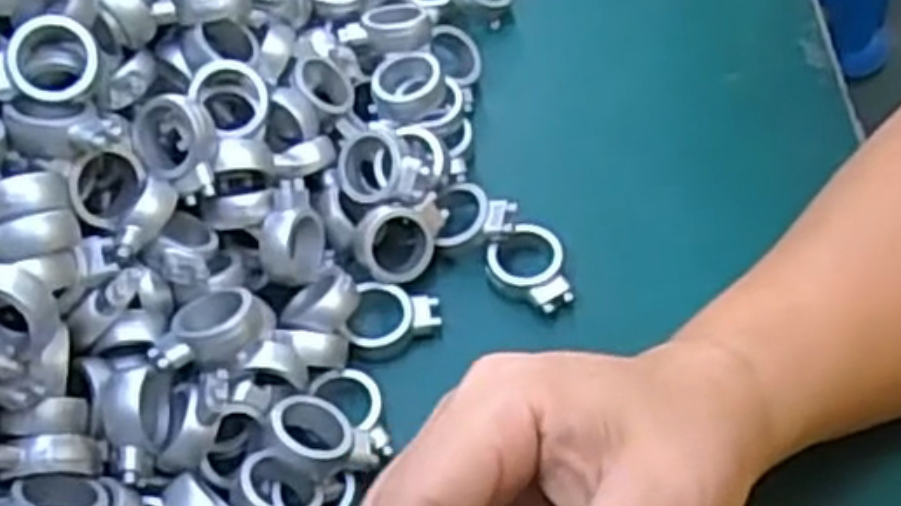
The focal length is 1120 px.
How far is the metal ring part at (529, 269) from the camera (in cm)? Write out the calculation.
Opposite edges: (539, 225), (539, 314)
Actual size ≈ 3.0 cm
Size in the image = 314 - 225 = 89 px
Depth = focal length * actual size / size in the image = 1120 * 3.0 / 89 = 37.8 cm
